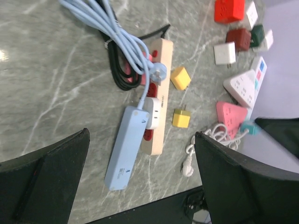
- how far left or right do the fingers have to go to be in line with the pale blue plug at [159, 72]
Roughly is fine. Spell it out.
- two centimetres to the right
- Tell me the along-axis distance from the gripper's tips to the beige strip at [159, 93]. Roughly is fine. Spell it out.
- nineteen centimetres
- What's the forward offset of the blue strip at [126, 148] from the fingertips along the tool axis? Roughly is fine. Spell it out.
- nine centimetres
- How far forward along the approach axis does the pale blue plug at [159, 72] sit relative to the gripper's fingertips? Roughly is fine. Spell it out.
- twenty centimetres
- From the fingertips, how far forward (along the gripper axis) is the white plug at [154, 112]? Roughly is fine. Spell it out.
- fifteen centimetres
- Exercise: find the lateral displacement from the fingertips to the blue strip at [126, 148]. Roughly is fine. Spell it out.
- four centimetres to the left
